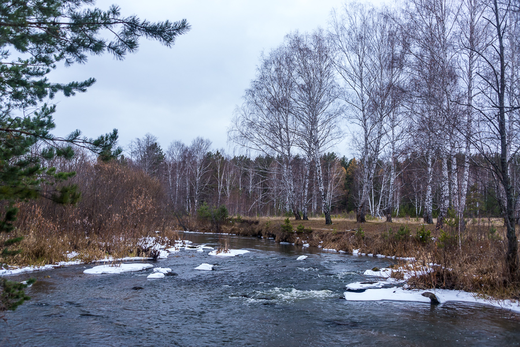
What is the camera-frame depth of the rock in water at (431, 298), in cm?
657.8
